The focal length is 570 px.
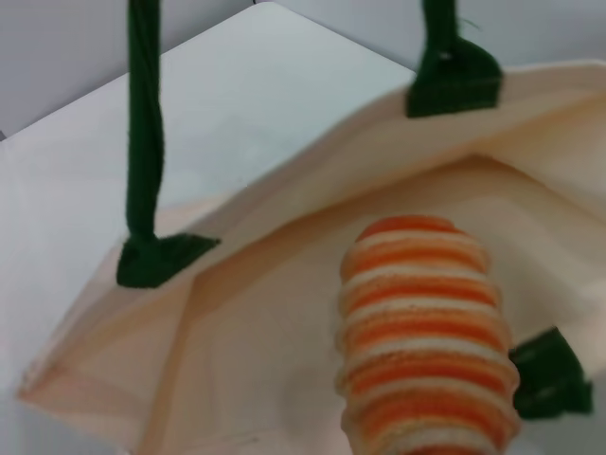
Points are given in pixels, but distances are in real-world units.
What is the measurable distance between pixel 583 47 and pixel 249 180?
0.941 ft

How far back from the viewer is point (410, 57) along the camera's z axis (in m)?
0.57

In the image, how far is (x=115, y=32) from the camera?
29.74 inches

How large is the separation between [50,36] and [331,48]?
34.9 centimetres

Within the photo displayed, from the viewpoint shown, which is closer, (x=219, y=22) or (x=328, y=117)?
(x=328, y=117)

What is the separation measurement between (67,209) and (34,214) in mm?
40

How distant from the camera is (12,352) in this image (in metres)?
0.45

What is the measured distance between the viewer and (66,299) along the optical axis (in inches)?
18.90

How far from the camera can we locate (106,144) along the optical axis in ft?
2.15

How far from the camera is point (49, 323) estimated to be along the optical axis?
0.46 meters

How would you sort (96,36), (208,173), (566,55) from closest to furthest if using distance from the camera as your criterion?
(566,55) < (208,173) < (96,36)

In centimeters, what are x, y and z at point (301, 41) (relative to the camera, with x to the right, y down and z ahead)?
(-1.0, -22.9, 70.4)

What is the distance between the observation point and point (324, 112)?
1.883 ft

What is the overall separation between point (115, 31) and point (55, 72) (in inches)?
3.68

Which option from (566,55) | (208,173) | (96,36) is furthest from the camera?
(96,36)

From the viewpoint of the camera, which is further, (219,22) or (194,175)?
(219,22)

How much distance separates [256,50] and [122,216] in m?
0.30

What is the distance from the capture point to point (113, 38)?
0.76 m

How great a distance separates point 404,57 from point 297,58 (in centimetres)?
14.6

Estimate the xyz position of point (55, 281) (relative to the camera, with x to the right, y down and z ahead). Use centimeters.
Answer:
(-22.0, 4.5, 50.2)

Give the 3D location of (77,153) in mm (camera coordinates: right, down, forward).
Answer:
(-265, -86, 660)

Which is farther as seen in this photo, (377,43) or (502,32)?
(377,43)

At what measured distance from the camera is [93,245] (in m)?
0.52
